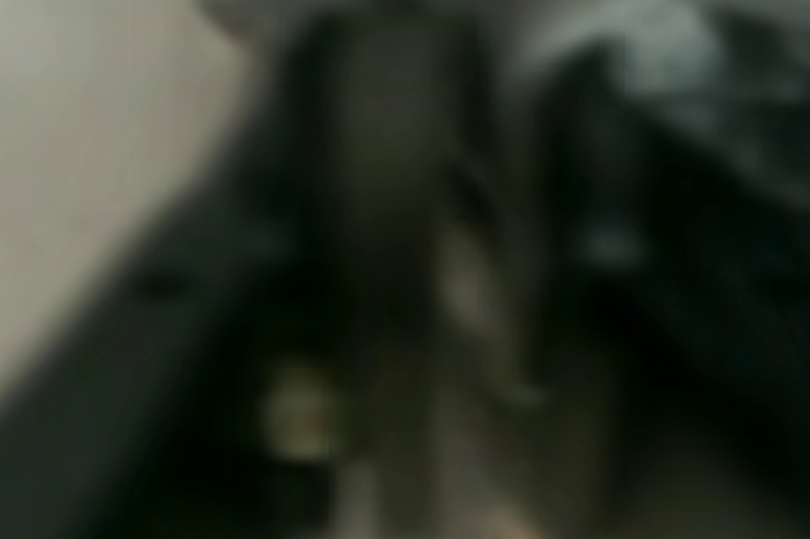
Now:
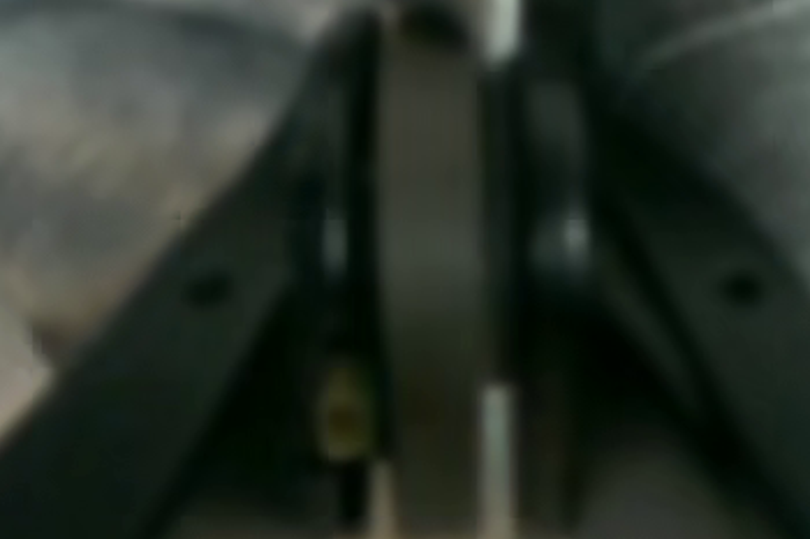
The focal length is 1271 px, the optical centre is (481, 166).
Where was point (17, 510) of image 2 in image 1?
on the gripper
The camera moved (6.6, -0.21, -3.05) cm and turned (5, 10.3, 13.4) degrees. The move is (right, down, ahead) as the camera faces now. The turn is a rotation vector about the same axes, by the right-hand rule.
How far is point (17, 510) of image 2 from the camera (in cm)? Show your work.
Same point in image 1: it moves with the camera, so can't triangulate
Depth: about 6.4 cm
